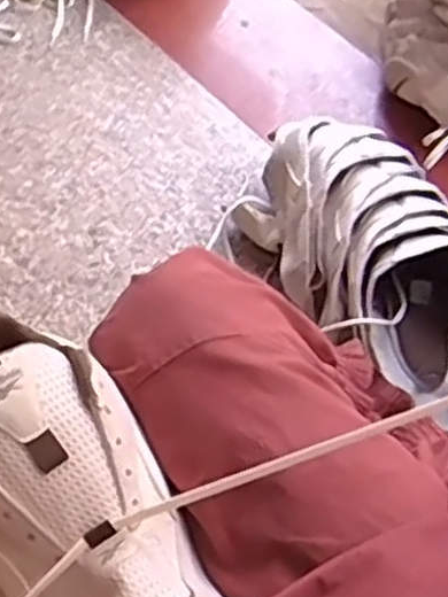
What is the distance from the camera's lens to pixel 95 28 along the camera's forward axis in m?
1.264

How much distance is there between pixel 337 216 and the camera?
911mm

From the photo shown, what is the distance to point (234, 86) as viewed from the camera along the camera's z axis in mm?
1214

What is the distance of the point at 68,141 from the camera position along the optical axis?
113.2cm

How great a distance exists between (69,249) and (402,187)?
0.415m

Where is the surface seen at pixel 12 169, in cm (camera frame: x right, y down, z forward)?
(-29.2, -17.8, 110.2)

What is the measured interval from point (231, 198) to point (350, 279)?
0.241 metres

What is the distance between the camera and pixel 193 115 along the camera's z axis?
1169 mm

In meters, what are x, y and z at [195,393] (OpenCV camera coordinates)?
(-0.016, 0.053, 0.444)

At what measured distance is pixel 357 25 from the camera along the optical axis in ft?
4.319

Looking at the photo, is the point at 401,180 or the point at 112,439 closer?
the point at 112,439

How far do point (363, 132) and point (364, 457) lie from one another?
61.7 cm

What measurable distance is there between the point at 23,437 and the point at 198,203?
70.5 cm

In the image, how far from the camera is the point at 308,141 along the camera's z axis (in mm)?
963

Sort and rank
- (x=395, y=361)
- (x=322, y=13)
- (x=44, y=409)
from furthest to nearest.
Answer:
1. (x=322, y=13)
2. (x=395, y=361)
3. (x=44, y=409)

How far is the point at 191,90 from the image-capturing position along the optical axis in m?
1.202

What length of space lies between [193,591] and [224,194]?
738 millimetres

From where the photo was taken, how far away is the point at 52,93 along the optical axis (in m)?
1.183

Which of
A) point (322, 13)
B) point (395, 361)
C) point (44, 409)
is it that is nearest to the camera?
point (44, 409)

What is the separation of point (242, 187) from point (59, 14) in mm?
450

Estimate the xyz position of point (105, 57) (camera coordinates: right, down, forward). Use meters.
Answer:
(-0.180, -0.360, 1.227)

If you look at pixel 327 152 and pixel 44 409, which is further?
pixel 327 152

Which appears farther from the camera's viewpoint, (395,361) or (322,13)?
(322,13)
